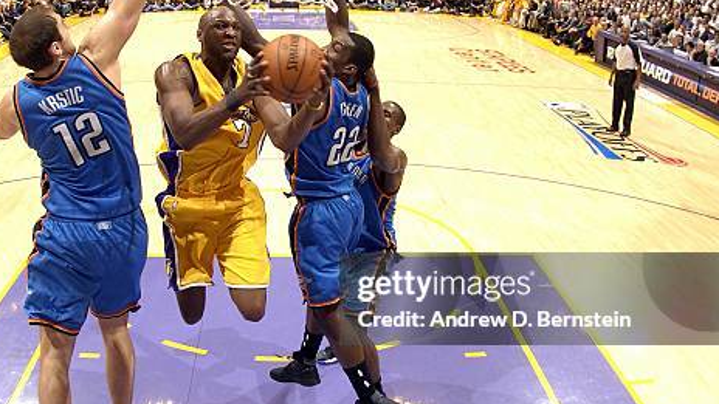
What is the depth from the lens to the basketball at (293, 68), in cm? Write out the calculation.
Opposite edges: (294, 33), (294, 104)
True size across the view ≈ 27.5 cm
Size in pixels = 104 - 33 = 71 px
Focal length ≈ 860 px
Distance = focal length × true size / size in pixels = 860 × 27.5 / 71 = 333.1 cm
